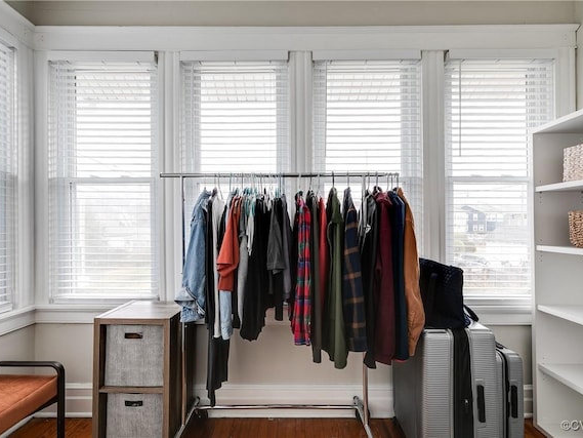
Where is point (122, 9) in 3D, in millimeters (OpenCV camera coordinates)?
(-1146, -1418, 2272)

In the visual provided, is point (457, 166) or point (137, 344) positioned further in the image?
point (457, 166)

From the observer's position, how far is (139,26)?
225 cm

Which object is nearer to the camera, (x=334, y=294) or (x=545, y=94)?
(x=334, y=294)

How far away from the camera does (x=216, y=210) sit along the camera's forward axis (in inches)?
70.3

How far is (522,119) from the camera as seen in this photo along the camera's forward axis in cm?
223

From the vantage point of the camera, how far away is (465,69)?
2.24 m

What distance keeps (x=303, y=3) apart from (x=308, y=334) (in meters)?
2.12

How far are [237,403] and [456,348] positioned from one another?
1.43 meters

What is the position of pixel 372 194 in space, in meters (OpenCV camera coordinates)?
(0.44, -0.13, 1.78)

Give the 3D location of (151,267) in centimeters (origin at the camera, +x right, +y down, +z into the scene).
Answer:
(-96, 33, 228)

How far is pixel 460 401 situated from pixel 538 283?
3.11 feet

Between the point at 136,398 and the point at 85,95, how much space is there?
6.41 feet

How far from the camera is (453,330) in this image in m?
1.67

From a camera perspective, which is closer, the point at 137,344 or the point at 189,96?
the point at 137,344

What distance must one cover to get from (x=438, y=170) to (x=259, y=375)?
6.00ft

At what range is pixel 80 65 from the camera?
2285 mm

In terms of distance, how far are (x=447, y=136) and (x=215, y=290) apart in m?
1.81

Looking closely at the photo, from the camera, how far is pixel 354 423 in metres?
2.09

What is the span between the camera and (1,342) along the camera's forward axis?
204 cm

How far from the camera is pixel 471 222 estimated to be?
224cm
